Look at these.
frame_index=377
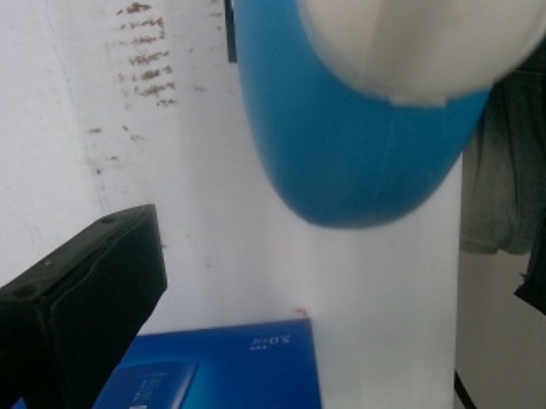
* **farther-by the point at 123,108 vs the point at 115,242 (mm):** 213
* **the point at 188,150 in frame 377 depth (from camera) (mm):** 299
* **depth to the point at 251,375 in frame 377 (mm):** 275
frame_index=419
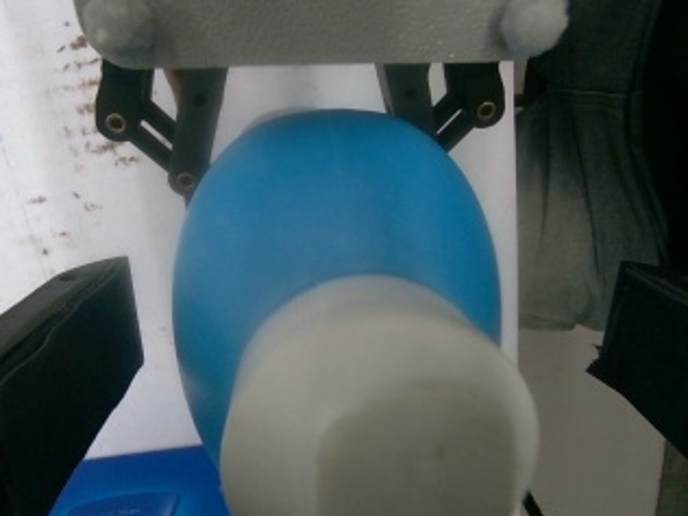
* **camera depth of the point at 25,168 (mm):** 267
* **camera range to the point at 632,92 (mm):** 372
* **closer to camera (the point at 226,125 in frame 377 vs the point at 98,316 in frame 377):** point at 98,316 in frame 377
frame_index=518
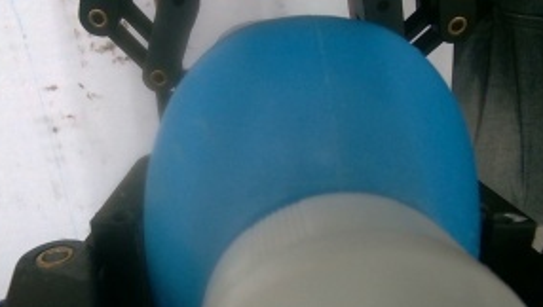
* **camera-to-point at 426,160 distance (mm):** 85
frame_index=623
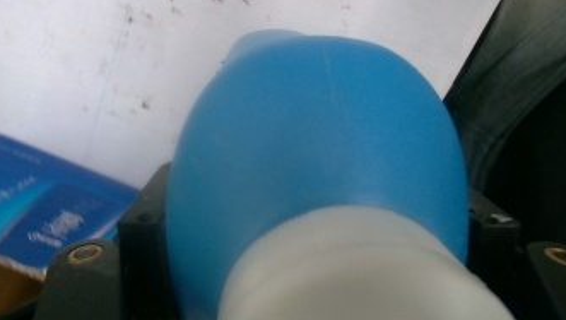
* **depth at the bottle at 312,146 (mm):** 80
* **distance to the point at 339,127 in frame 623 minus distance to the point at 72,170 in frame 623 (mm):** -264
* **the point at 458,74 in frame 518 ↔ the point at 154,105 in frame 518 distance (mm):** 330
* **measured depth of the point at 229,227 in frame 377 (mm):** 316
